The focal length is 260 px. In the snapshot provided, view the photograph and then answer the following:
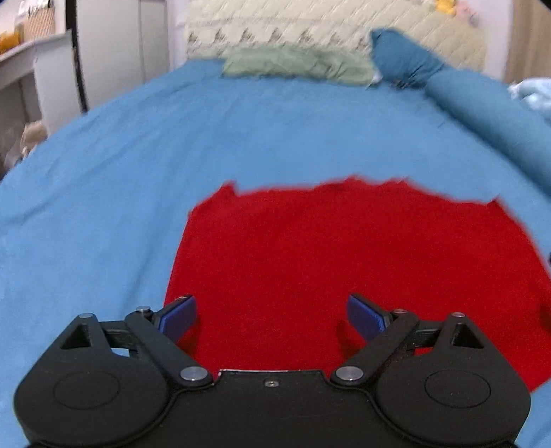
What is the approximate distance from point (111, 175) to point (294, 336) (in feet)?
1.082

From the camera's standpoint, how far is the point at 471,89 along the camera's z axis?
26.30 inches

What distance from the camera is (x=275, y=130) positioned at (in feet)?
1.512

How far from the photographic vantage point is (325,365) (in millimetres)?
147

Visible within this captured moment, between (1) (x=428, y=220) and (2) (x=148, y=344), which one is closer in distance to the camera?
(2) (x=148, y=344)

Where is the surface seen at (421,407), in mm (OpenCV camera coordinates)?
(33, 41, 41)

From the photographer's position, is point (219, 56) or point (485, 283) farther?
point (219, 56)

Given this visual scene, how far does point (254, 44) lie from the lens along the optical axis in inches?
49.01

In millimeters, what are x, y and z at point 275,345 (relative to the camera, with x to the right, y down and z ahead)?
(0, 78, 158)

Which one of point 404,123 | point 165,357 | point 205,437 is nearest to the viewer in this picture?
point 205,437

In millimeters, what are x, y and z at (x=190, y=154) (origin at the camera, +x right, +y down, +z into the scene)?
(-126, -104, 369)

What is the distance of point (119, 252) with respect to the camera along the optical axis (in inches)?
8.42

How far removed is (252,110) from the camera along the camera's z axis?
563 mm

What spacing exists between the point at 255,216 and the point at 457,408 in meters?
0.233

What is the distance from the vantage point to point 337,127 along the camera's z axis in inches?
19.66

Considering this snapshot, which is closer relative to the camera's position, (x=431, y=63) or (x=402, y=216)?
(x=402, y=216)

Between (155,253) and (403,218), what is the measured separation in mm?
259

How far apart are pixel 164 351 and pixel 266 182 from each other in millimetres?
264

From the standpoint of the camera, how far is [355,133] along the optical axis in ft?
1.582

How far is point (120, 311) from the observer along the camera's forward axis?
0.551ft

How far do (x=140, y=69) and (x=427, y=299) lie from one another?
1572 mm

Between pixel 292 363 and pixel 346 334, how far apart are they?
43 mm

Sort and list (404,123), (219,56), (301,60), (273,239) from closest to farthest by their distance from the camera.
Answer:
(273,239) < (404,123) < (301,60) < (219,56)
